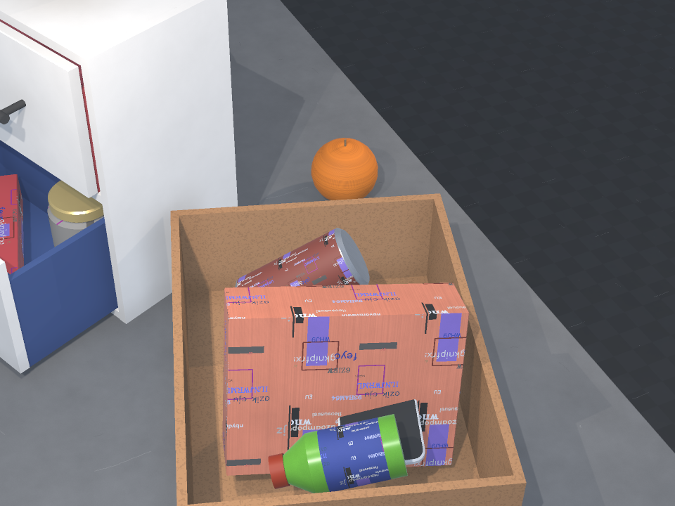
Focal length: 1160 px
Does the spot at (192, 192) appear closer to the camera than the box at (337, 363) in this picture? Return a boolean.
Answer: False
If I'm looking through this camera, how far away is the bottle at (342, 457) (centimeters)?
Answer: ~101.1 cm.
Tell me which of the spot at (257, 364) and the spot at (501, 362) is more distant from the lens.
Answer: The spot at (501, 362).
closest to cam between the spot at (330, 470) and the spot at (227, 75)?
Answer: The spot at (330, 470).
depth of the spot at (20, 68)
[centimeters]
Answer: ~114.0 cm.
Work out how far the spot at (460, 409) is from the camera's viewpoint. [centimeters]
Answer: ~121.1 cm.
